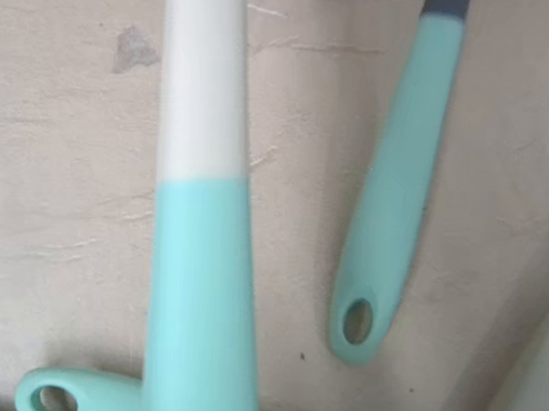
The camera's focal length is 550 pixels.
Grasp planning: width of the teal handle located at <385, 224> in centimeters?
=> 2 cm.
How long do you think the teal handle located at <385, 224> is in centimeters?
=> 12 cm.
